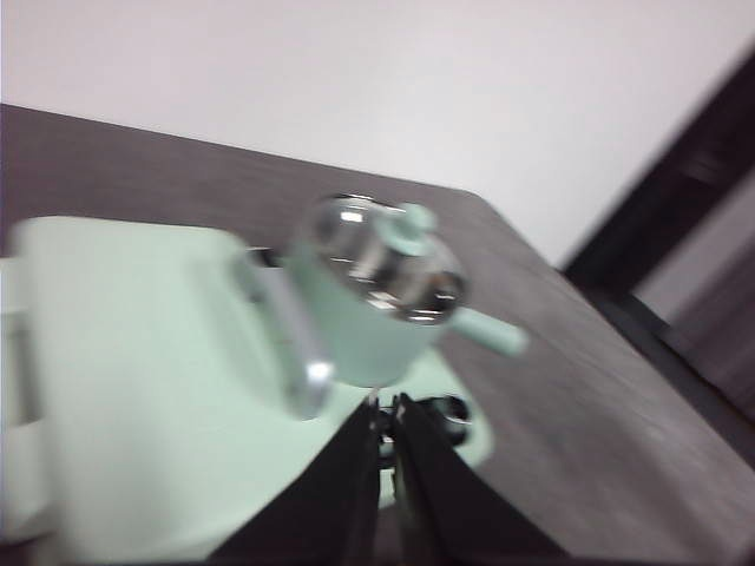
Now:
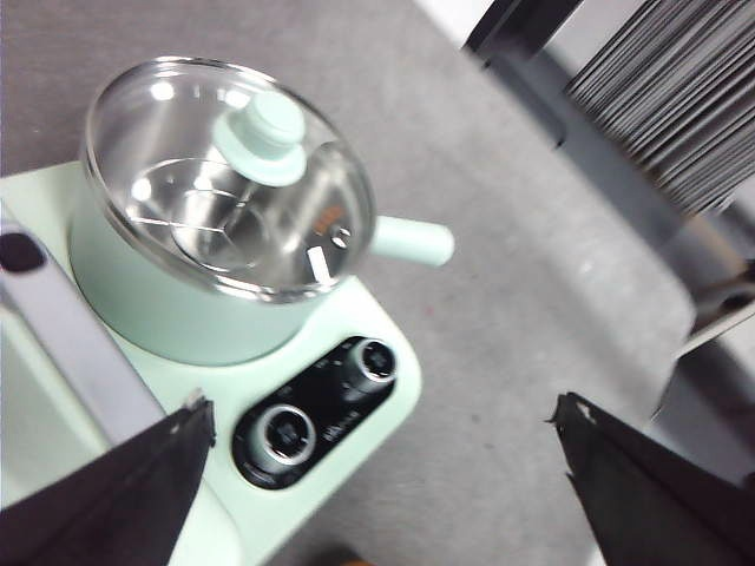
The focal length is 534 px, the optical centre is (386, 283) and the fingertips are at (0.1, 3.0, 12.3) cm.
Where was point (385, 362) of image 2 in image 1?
[462, 411]
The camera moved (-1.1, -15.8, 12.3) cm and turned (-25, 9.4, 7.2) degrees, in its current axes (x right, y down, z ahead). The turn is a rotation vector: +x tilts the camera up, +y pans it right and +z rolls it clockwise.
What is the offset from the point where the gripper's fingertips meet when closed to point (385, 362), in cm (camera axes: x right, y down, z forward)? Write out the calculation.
Same point in image 1: (462, 411)
Lens distortion: small
With the camera's turn undone = (462, 411) rotated by (25, -9.4, -7.2) degrees = (373, 169)
Parallax in y = 169 − 362 = -193 px
Pixels from centre = 169 − 283 = -114 px
Depth = (focal length × move down − pixels from centre × move ahead) / parallax = (534 × (-15.8) − (-114) × 12.3) / (-193) = (-8437.2 − (-1402.2)) / (-193) = -7035 / (-193) = 36.5 cm
Right of the camera = (x − centre x) × depth / focal length = (385 − 386) × 36.5 / 534 = -0.1 cm
Down from the camera = (y − centre y) × depth / focal length = (362 − 283) × 36.5 / 534 = 5.4 cm
Offset = (right, down, depth) − fingertips = (-0.1, 5.4, 36.5) − (0.1, 3.0, 12.3) = (-0.2, 2.4, 24.2) cm
Would closing now pinch that exact spot? no
